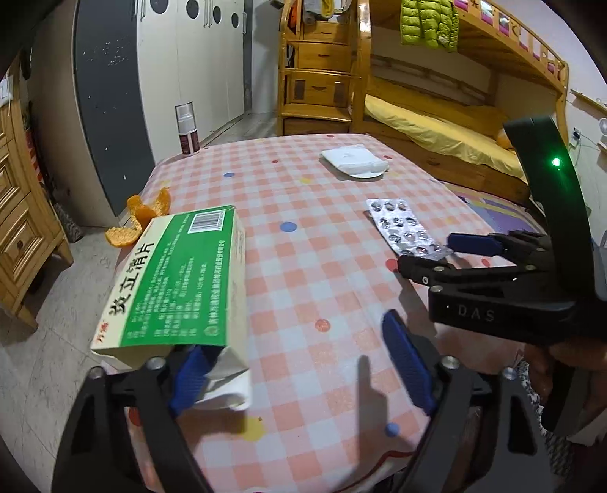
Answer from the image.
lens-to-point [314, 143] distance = 38.0 centimeters.
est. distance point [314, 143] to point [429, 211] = 23.7 centimeters.
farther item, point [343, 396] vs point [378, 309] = Point [378, 309].
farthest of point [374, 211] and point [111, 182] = Point [111, 182].
